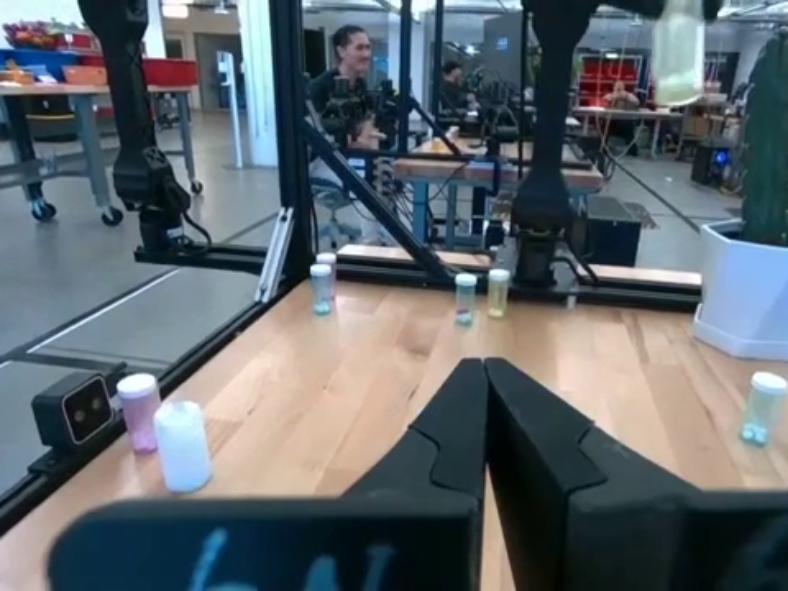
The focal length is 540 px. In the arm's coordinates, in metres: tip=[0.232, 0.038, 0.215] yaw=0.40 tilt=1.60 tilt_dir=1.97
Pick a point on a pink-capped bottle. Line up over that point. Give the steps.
Pink-capped bottle: at (138, 407)
Spot straight below the gripper: below the picture
Error right in the picture ≈ -0.241 m
Error up in the picture ≈ 0.267 m
Picture right, in the arm's axes = (cos(yaw), sin(yaw)) = (cos(0.40), sin(0.40)) = (0.921, 0.389)
Picture up, in the arm's axes = (-sin(yaw), cos(yaw)) = (-0.389, 0.921)
Move = error right × picture right + error up × picture up = -0.241 × (0.921, 0.389) + 0.267 × (-0.389, 0.921) = (-0.326, 0.152) m
Goal = tip + move = (0.232, 0.038) + (-0.326, 0.152) = (-0.094, 0.190) m
Distance to move = √((-0.326)² + 0.152²) = 0.360 m
Lined up before the move (within 0.02 m)? 0.360 ≥ 0.02, so no
